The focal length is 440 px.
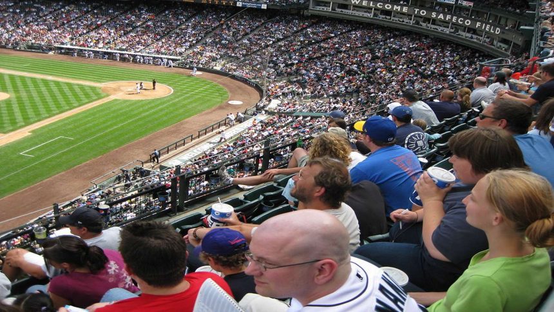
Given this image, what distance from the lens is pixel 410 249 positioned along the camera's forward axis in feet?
11.5

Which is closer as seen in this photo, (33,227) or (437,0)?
(33,227)

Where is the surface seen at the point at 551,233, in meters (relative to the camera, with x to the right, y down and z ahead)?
(1.42, 0.40, 2.28)

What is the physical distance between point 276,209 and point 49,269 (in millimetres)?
2552

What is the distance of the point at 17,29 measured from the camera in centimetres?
5203

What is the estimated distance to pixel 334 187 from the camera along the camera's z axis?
3707 millimetres

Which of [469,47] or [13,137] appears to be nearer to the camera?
[13,137]

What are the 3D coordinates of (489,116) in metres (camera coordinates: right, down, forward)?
(2.26, -0.42, 4.66)

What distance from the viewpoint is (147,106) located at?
111 ft

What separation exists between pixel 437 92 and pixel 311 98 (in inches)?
652

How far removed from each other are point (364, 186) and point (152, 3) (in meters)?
59.1

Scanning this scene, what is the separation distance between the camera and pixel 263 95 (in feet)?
122

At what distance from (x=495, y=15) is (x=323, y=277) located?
41.6m

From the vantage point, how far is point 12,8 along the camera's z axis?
55.6m

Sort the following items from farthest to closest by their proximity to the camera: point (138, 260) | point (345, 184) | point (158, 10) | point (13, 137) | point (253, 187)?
point (158, 10) > point (13, 137) > point (253, 187) > point (345, 184) > point (138, 260)

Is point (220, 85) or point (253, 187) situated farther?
point (220, 85)

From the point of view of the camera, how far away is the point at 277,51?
4516 cm

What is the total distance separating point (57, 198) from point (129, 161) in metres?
4.90

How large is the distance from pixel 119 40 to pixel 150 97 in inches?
738

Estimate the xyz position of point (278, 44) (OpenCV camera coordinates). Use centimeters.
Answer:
(17, -1179, 4659)

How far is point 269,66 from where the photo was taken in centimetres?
4259

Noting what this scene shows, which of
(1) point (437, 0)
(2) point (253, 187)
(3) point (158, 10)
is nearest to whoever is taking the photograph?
(2) point (253, 187)

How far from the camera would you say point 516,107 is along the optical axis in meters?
4.55
